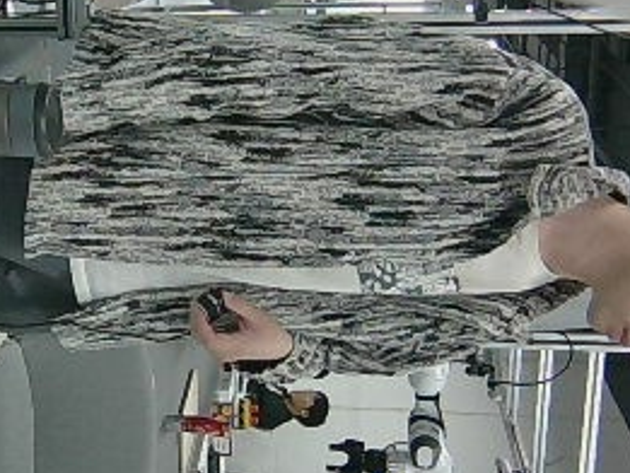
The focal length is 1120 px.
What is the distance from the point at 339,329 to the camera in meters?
1.38

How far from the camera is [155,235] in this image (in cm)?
132.2

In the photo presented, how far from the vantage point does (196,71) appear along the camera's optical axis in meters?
1.31

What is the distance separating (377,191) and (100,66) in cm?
36.1

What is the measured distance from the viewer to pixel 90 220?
1318mm

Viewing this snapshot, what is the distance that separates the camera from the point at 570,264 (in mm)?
1293

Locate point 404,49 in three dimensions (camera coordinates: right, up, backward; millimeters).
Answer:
(102, 218, -1329)

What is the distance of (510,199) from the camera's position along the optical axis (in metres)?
1.31

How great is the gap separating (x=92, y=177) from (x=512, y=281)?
1.648 ft

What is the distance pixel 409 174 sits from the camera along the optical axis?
1.30 m

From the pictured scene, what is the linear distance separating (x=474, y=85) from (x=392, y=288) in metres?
0.25

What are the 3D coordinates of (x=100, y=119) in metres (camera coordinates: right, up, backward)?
(-0.253, 0.139, -1.299)

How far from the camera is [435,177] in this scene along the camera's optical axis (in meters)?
1.30

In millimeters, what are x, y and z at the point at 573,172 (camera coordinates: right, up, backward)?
(286, 72, -1317)

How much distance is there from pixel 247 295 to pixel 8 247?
11.94 inches

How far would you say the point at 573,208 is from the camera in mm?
1294
